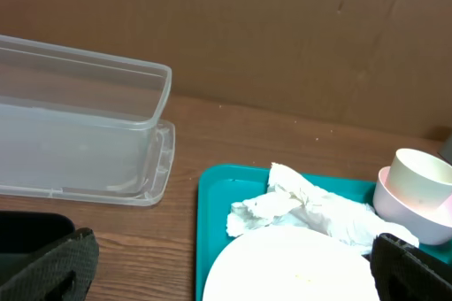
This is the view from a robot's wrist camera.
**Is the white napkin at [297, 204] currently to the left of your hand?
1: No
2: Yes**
1: No

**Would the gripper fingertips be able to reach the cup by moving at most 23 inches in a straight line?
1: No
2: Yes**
2: Yes

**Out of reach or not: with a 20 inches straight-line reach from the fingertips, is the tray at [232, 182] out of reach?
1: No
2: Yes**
1: No

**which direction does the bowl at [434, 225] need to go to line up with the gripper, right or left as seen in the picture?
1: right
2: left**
2: left

